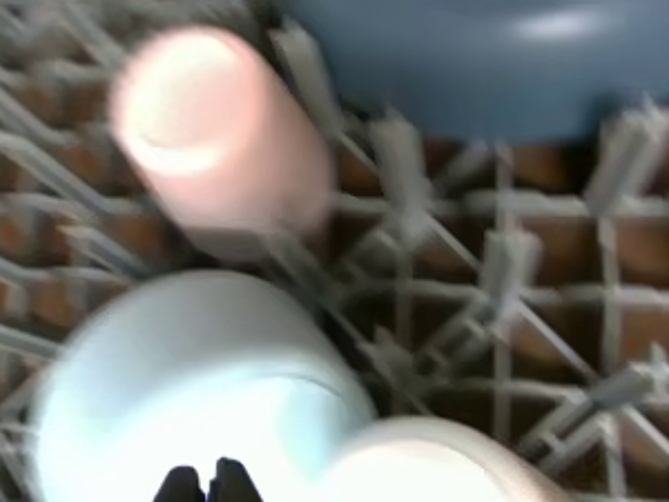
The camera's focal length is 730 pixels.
true distance the surface at (x=331, y=132) to the surface at (x=456, y=344) (cm)	10.8
3D distance between the surface at (x=143, y=10) and the surface at (x=110, y=489) (cm)	25.6
d(the surface at (x=647, y=378), the surface at (x=375, y=264)) (cm)	10.8
the surface at (x=647, y=378) compared to the surface at (x=331, y=132), nearer	surface at (x=647, y=378)
